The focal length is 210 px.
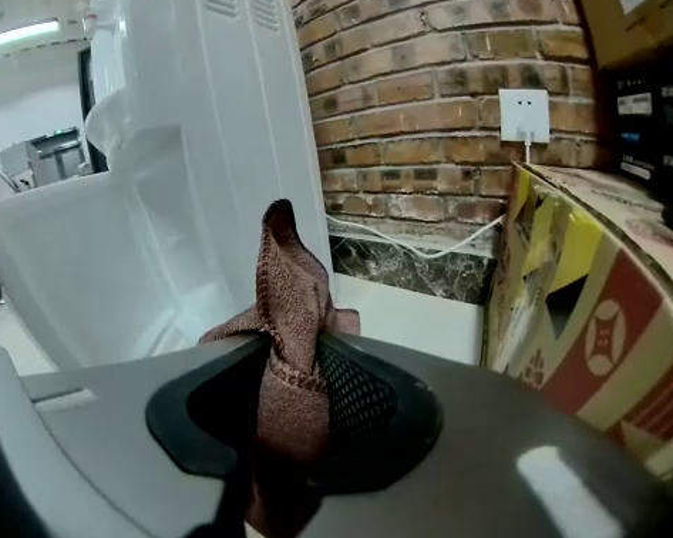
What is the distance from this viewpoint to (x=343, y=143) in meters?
0.437

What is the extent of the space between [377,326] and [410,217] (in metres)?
0.241

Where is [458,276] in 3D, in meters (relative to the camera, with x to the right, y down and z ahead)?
(0.263, 0.023, 0.452)

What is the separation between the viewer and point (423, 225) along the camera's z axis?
45.5 centimetres

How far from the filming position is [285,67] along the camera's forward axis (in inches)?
8.94

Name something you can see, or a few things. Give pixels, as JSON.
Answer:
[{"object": "brown cloth", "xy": [286, 332]}]

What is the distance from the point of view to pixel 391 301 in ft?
1.694

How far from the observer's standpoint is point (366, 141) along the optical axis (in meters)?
0.414

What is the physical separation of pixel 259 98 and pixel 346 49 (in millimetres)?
285

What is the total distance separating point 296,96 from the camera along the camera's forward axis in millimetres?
262

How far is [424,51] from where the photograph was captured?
0.857ft

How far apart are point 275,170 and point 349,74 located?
0.300 meters

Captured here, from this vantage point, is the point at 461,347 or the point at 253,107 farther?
the point at 461,347

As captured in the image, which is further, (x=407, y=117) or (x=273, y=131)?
(x=407, y=117)

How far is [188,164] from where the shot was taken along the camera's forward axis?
0.526 feet

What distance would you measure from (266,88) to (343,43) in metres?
0.269

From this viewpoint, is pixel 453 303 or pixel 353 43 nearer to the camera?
pixel 353 43

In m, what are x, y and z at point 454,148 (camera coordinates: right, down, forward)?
(0.226, -0.208, 0.342)
